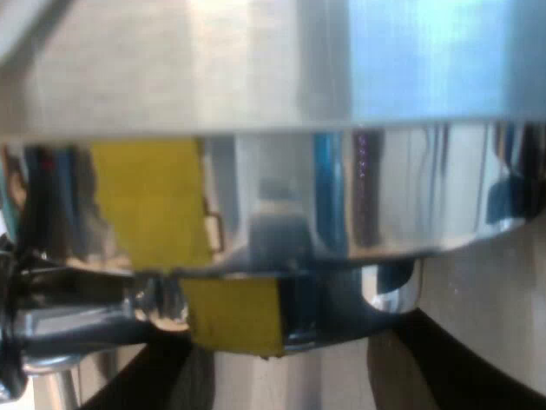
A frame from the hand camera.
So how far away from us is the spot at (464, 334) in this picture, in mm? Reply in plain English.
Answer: Looking through the camera, the spot at (464, 334) is about 166 millimeters away.
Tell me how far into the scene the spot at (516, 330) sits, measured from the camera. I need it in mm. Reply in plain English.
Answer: The spot at (516, 330) appears at a camera distance of 163 millimeters.
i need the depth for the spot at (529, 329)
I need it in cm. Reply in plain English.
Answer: The spot at (529, 329) appears at a camera distance of 16.3 centimeters.
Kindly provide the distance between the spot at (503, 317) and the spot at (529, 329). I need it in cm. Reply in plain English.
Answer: A string stretched from the spot at (503, 317) to the spot at (529, 329) would measure 0.9 centimeters.
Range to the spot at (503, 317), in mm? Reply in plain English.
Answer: Looking through the camera, the spot at (503, 317) is about 164 millimeters away.
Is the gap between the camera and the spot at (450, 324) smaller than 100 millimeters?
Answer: No
